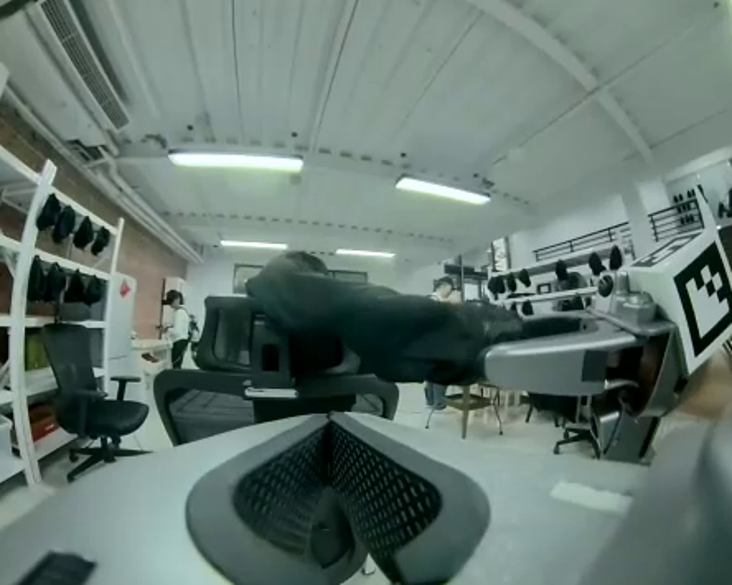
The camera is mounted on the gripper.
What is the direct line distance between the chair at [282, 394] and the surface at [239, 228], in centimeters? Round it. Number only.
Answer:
449
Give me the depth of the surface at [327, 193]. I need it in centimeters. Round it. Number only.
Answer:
340
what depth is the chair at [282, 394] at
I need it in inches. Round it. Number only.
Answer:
16
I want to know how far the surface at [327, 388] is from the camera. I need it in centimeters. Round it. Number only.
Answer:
46
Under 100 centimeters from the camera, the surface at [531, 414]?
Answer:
no
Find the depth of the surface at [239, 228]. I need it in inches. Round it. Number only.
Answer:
162
